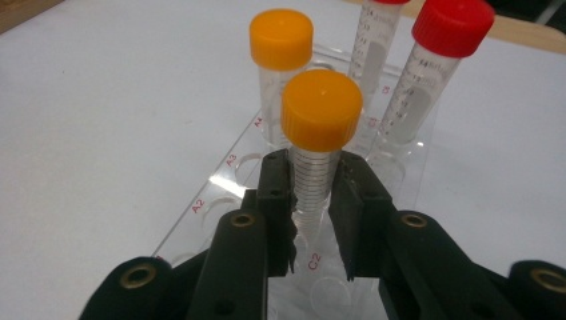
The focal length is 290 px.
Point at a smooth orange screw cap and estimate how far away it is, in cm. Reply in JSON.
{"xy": [321, 104], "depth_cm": 5.9}
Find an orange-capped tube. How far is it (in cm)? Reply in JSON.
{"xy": [282, 30], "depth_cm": 9.1}
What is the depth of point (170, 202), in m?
0.19
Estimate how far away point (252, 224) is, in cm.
7.0
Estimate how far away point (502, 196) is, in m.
0.20
